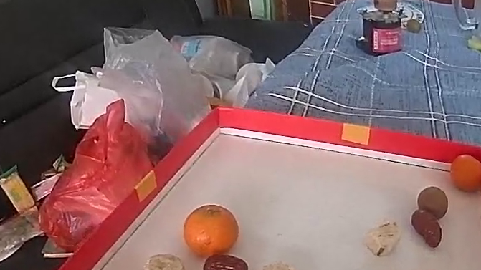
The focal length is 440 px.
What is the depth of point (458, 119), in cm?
40.1
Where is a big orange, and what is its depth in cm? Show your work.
Location: (211, 225)
Edges: (183, 230), (238, 230)
Apparent size = 238 - 183 = 55 px
Actual size ~ 3.4 cm
Distance = focal length * actual size / apparent size = 440 * 3.4 / 55 = 27.2 cm
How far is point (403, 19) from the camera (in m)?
0.66
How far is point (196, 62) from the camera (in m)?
1.09
